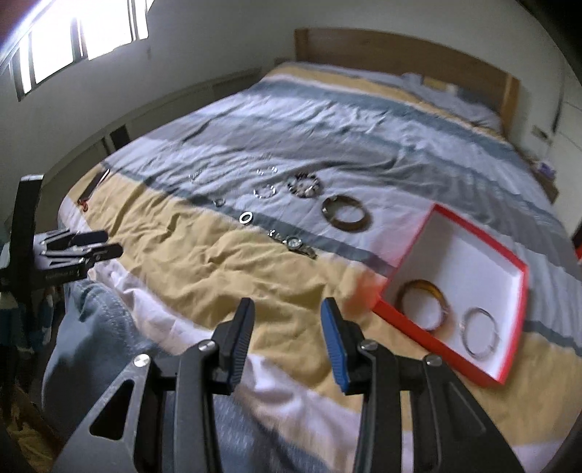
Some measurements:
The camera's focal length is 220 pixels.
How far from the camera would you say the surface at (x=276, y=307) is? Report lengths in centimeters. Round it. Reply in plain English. As far as I can tell, the surface at (x=276, y=307) is 24 centimeters from the camera.
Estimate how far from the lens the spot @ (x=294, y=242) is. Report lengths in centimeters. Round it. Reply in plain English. The z-distance from the camera to the spot @ (x=294, y=242) is 31 centimeters.
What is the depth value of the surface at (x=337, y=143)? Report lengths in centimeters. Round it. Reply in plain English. From where the picture was taken, the surface at (x=337, y=143) is about 51 centimeters away.
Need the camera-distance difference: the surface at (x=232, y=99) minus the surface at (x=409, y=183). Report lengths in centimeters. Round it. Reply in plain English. Behind the surface at (x=409, y=183), at a greater camera distance, sits the surface at (x=232, y=99), by 55 centimeters.
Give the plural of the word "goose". Geese
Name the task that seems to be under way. Sorting small accessories from the bed
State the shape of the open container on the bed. Rectangular
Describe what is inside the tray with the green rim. The rim is red; two ring-shaped bands are inside.
